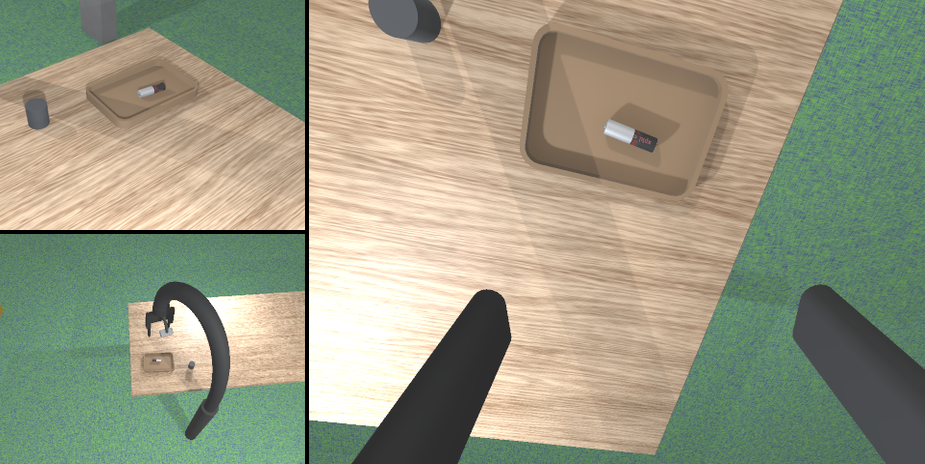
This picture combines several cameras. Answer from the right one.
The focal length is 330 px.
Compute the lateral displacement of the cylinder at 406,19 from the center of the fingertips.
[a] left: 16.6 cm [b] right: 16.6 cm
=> a
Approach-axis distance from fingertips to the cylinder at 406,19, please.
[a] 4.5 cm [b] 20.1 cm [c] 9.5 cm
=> b
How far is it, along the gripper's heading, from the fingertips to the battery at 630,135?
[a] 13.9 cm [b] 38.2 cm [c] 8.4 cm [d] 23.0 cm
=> d
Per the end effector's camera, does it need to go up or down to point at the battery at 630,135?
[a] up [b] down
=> a
